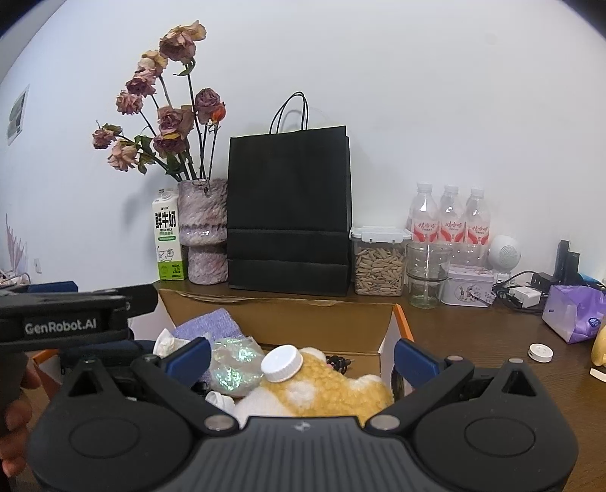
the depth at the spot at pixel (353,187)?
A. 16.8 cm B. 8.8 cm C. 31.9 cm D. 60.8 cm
D

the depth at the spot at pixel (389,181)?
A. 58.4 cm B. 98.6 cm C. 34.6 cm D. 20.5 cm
A

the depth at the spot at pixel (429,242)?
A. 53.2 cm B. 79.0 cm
A

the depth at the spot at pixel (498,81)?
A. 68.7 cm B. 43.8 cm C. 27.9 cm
B

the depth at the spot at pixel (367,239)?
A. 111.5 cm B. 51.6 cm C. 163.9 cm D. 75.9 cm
B

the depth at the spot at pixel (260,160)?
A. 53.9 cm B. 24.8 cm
A

